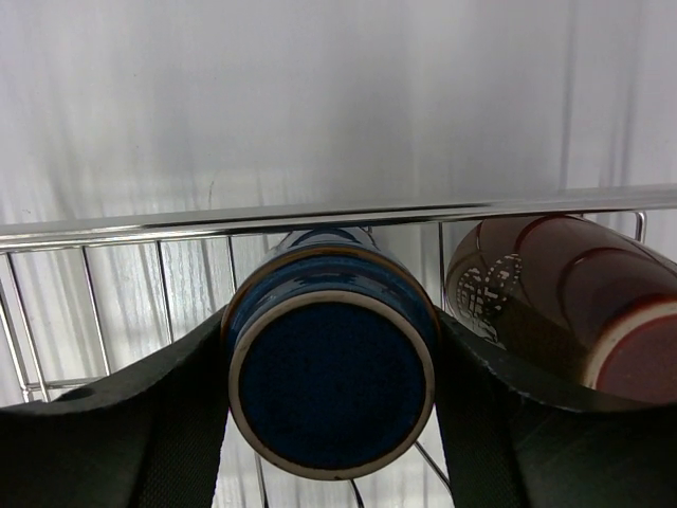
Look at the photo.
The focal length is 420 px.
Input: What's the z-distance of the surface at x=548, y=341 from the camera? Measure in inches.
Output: Roughly 4.2 in.
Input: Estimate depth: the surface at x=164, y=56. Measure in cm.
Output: Roughly 17.5 cm.
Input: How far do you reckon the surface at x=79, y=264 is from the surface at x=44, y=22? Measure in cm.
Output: Roughly 10.4 cm.
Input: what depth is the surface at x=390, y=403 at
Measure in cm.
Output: Roughly 10.3 cm.
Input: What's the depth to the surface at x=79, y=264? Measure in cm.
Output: Roughly 19.5 cm.
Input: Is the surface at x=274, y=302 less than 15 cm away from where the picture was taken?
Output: Yes.
